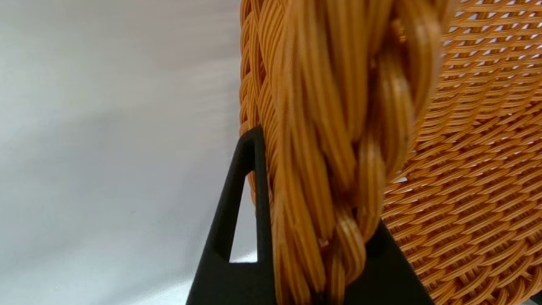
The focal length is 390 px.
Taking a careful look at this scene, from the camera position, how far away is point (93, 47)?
128mm

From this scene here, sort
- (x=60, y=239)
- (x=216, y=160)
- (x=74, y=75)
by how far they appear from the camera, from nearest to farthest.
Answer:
1. (x=74, y=75)
2. (x=60, y=239)
3. (x=216, y=160)

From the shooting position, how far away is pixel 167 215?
0.572ft

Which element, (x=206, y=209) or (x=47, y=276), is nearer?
(x=47, y=276)

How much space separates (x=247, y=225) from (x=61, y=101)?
0.11m

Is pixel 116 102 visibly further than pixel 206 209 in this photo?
No

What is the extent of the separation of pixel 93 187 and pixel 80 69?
0.05 m

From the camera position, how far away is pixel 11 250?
143 mm

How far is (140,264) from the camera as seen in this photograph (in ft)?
0.59

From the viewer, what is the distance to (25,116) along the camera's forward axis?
126mm

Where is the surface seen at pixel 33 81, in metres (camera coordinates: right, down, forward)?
(-0.076, -0.023, 0.123)

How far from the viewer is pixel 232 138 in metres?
0.17

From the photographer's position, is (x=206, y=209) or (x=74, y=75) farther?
(x=206, y=209)

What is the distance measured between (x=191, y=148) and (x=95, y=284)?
2.94 inches

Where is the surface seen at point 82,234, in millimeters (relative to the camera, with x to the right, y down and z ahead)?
(-77, 33, 156)

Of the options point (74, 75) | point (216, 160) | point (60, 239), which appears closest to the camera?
point (74, 75)

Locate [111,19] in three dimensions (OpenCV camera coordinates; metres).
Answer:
(-0.053, -0.044, 0.127)

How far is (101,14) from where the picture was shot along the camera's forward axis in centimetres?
12.5

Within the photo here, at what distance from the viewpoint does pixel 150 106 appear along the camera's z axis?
148mm

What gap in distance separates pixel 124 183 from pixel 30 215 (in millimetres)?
35

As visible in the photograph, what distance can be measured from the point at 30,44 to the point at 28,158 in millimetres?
40

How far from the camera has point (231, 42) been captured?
6.04 inches

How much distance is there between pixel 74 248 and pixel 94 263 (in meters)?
0.01
